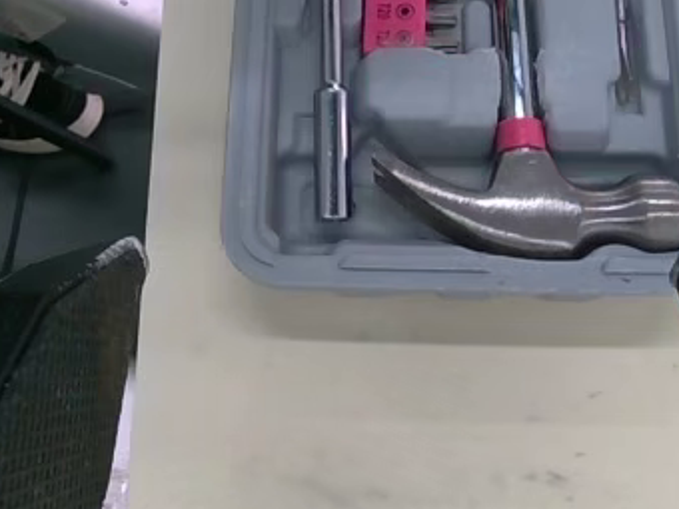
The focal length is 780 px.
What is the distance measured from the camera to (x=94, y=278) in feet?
0.282

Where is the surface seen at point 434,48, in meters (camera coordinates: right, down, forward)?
(0.025, -0.054, 0.200)

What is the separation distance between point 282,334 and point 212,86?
71 mm

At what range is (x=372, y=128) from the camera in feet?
0.641

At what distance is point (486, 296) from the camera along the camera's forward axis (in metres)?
0.178

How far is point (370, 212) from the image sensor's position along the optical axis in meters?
0.195

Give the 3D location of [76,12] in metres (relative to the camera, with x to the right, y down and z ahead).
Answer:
(-0.121, -0.111, 0.353)

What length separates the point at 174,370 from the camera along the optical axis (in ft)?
0.635

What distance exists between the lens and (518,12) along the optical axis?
0.198 metres

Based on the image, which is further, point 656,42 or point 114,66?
point 114,66

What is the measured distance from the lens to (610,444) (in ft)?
0.606

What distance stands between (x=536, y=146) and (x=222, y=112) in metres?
0.083

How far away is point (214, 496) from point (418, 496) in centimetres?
4.8

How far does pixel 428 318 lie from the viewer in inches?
7.58

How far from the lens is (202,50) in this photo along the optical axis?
0.215 meters

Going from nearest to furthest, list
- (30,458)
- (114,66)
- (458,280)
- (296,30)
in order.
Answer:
(30,458) → (458,280) → (296,30) → (114,66)

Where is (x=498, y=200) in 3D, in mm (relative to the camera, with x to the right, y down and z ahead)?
(38, -13, 185)

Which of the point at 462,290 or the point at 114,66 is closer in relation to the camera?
the point at 462,290

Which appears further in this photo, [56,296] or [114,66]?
[114,66]

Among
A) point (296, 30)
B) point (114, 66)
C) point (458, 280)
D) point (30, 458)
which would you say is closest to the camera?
point (30, 458)

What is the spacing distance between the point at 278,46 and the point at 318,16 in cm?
1.4

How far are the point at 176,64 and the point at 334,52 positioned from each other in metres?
0.047
